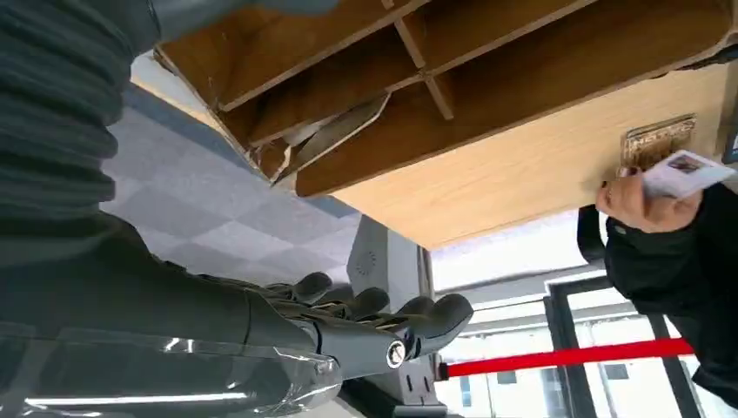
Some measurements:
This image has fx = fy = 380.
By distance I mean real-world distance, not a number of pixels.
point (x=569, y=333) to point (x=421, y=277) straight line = 2.40 m
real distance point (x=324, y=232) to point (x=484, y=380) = 2.39 m
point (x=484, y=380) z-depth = 3.63 m
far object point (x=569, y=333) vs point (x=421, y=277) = point (x=569, y=333)
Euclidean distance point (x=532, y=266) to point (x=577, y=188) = 2.79 m
